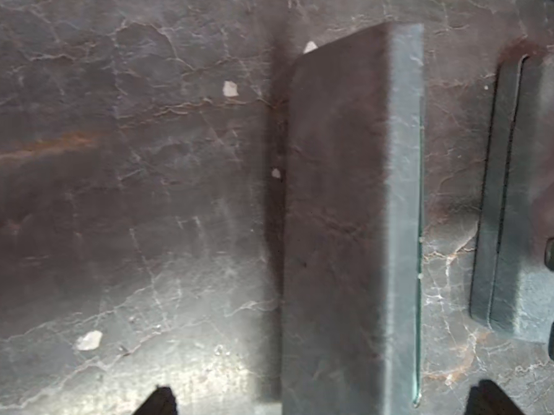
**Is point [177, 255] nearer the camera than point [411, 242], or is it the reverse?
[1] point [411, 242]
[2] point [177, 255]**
[1]

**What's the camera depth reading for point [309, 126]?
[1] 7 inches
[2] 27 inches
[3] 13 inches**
[1]

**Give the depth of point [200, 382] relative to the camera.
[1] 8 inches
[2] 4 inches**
[1]

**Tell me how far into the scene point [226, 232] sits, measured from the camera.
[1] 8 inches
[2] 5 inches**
[1]

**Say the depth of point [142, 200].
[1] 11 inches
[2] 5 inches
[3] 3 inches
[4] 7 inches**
[4]

